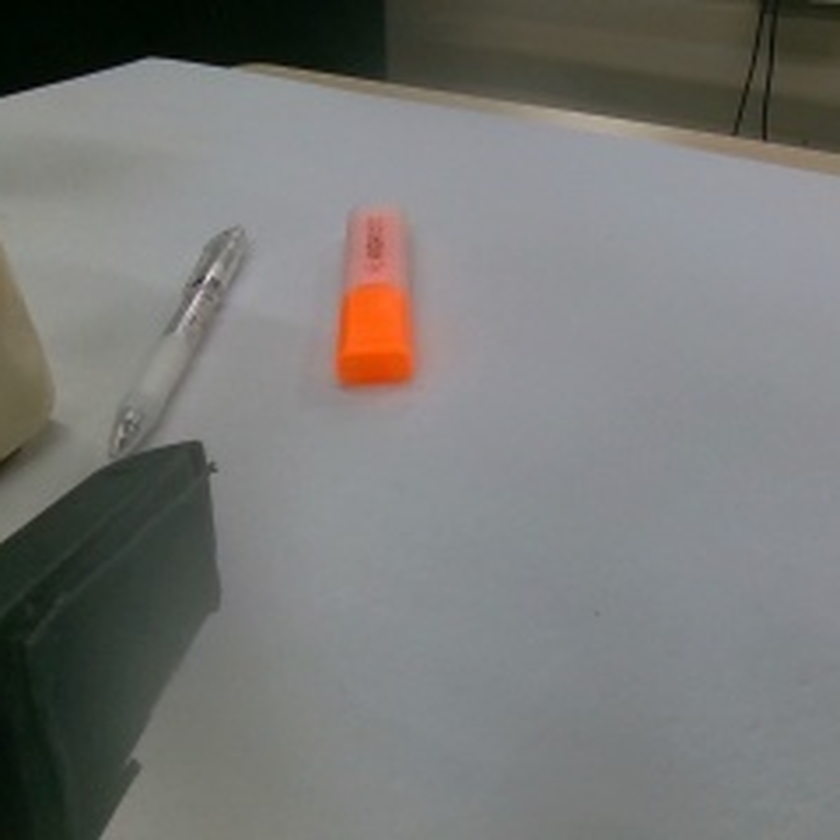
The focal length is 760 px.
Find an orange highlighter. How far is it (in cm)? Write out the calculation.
Location: (376, 334)
Endpoints: (344, 295), (407, 295)
Apparent span = 407 - 344 = 63 px
Physical span ≈ 2.2 cm
Distance = focal length * physical span / apparent span = 760 * 2.2 / 63 = 26.5 cm
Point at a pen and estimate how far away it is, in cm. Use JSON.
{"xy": [225, 250], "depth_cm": 30.3}
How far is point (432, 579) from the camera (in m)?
0.179
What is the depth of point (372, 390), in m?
0.240
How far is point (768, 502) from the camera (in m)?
0.199
